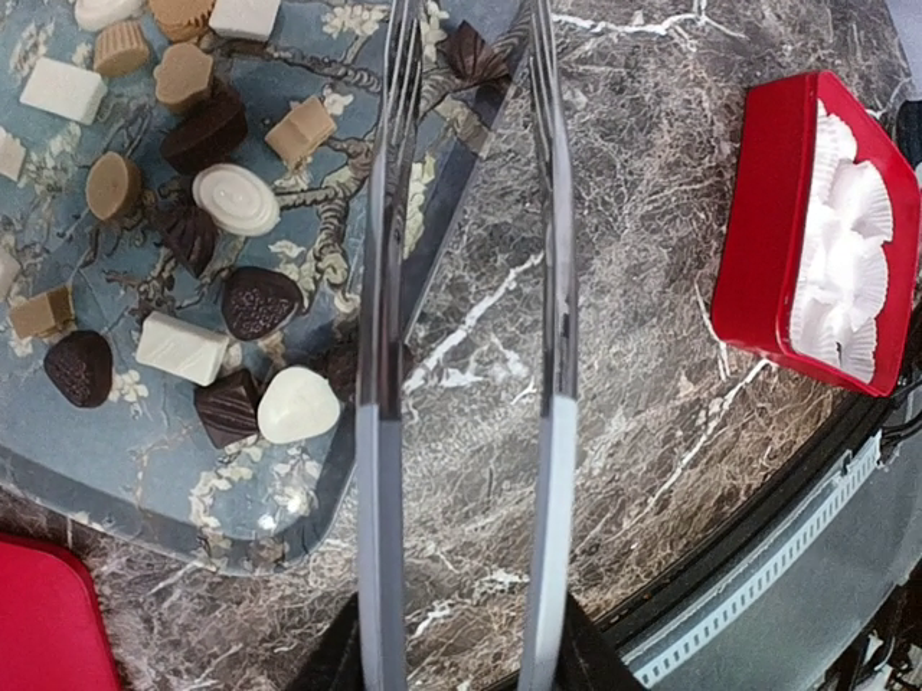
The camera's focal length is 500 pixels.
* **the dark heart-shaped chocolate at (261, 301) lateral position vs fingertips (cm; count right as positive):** -7.5
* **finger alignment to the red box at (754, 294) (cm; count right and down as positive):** [16.7, -1.7]
